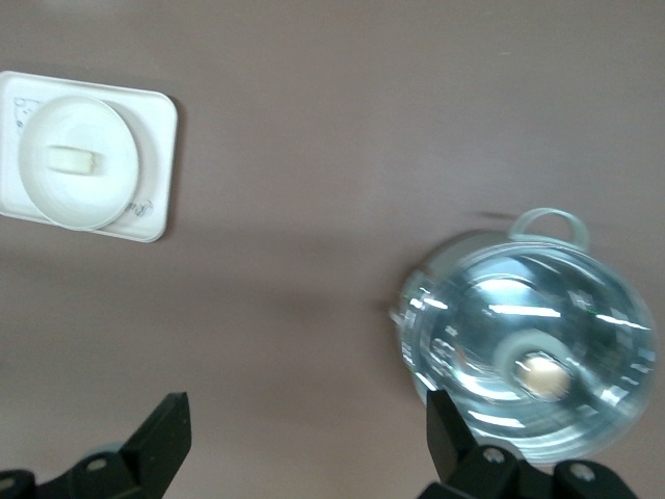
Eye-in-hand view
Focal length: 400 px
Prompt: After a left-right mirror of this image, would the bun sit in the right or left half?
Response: right

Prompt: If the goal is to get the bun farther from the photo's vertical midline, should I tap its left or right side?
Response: right

